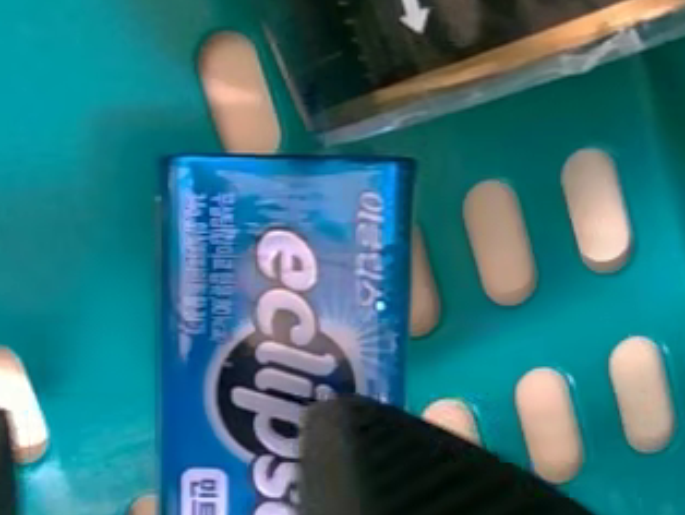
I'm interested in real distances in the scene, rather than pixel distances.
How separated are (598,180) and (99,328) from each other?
0.091m

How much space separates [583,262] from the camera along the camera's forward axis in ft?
0.521

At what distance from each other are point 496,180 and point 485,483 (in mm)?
68

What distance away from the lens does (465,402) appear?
0.158 metres

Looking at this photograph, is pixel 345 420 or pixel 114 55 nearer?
pixel 345 420

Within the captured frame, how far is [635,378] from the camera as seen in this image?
162mm

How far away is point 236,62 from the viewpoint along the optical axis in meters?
0.146

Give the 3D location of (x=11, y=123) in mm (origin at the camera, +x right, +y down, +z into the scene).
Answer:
(-56, -23, 141)

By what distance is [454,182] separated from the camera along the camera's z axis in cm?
15.4

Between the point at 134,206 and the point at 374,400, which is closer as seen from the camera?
the point at 374,400

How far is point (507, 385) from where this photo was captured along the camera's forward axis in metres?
0.159

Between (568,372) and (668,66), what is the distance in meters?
0.054

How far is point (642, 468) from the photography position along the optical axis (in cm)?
16.4

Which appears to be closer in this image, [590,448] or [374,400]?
[374,400]

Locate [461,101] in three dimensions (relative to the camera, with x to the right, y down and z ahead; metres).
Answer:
(0.012, -0.017, 0.096)

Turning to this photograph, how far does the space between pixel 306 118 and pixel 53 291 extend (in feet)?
0.195

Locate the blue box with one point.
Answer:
(201, 361)

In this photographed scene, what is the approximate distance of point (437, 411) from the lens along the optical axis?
15.7 cm
